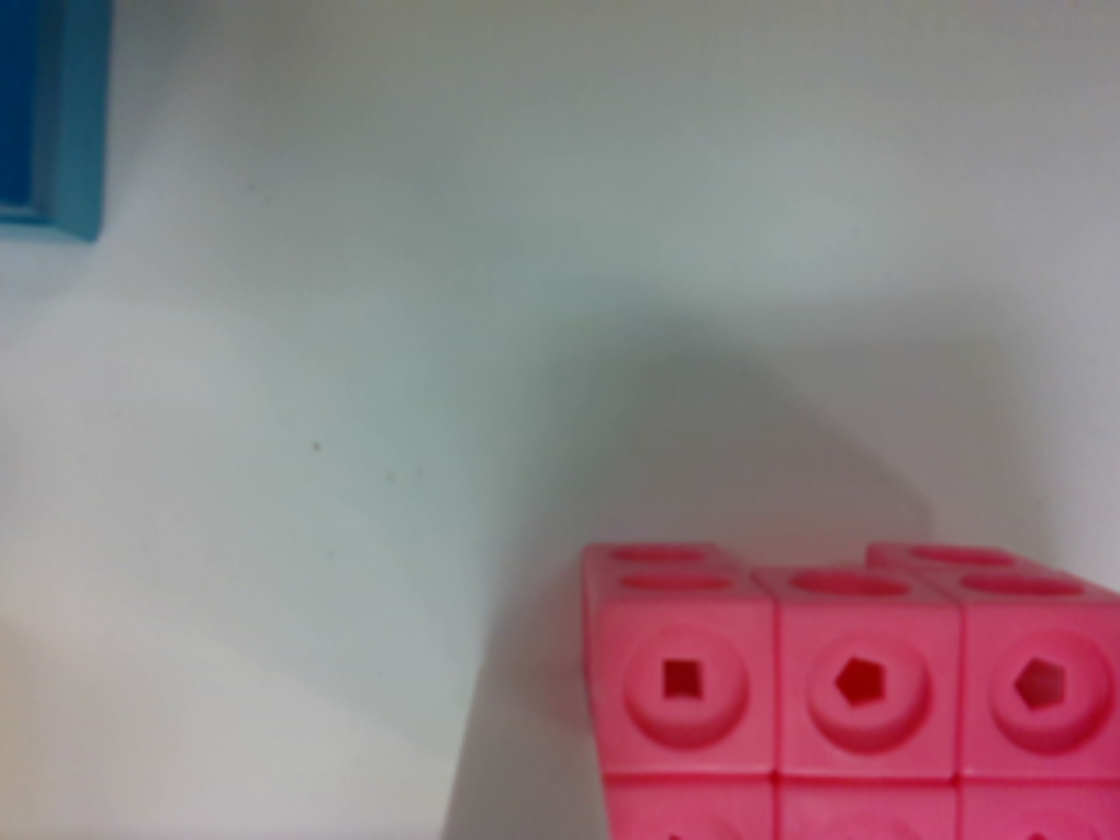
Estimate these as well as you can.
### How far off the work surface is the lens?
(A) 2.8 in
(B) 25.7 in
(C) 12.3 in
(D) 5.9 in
D

